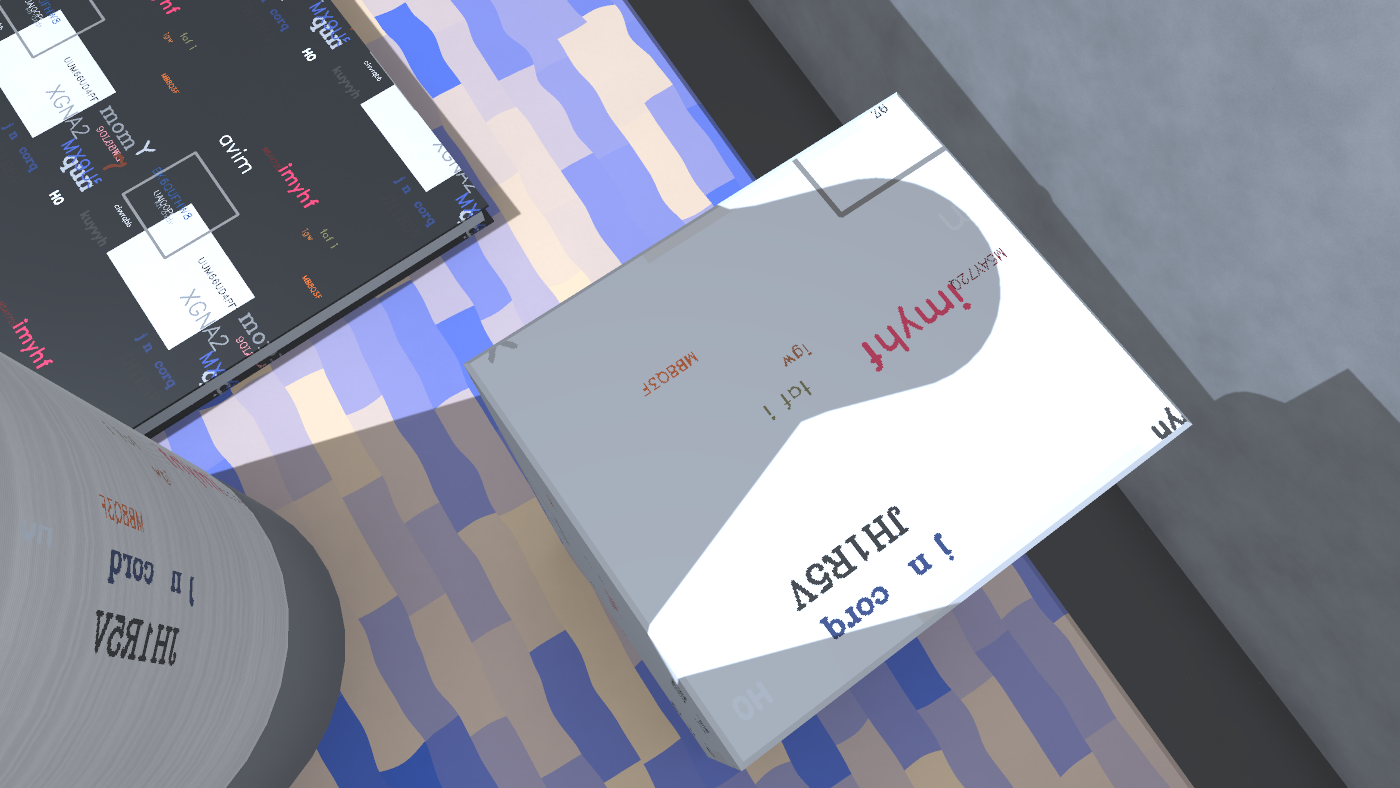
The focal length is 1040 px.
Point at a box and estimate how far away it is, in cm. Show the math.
Location: (816, 424)
Edges: (674, 232), (959, 603)
Span in the image = √((959 − 674)² + (603 − 232)²) = 468 px
Actual span ≈ 6.5 cm
Distance from the camera = focal length × actual span ÷ span in the image = 1040 × 6.5 ÷ 468 = 14.4 cm
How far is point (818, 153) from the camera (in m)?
0.15
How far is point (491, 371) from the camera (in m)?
0.14
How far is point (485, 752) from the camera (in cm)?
24.8
